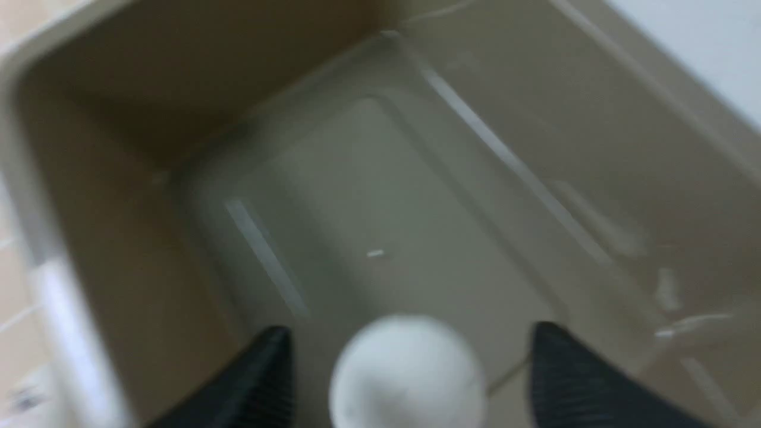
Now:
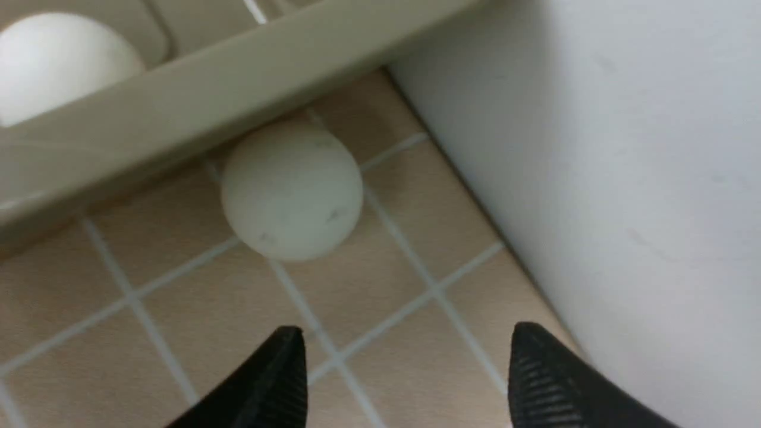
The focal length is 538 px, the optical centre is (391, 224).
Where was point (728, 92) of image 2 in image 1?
out of view
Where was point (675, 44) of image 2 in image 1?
out of view
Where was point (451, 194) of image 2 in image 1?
out of view
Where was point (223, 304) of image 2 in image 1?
out of view
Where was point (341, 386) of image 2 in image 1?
out of view
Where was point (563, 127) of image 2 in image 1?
out of view
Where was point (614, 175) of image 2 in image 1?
out of view
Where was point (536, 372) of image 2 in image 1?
on the gripper
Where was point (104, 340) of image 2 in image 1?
out of view
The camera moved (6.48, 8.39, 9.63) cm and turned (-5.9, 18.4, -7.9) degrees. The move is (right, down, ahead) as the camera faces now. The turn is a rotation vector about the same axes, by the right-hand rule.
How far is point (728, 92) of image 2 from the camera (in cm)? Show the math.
Same point in image 1: out of view, so can't triangulate
Estimated depth ≈ 10.0 cm
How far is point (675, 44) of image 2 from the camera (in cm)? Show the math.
Same point in image 1: out of view, so can't triangulate
Estimated depth ≈ 10.5 cm
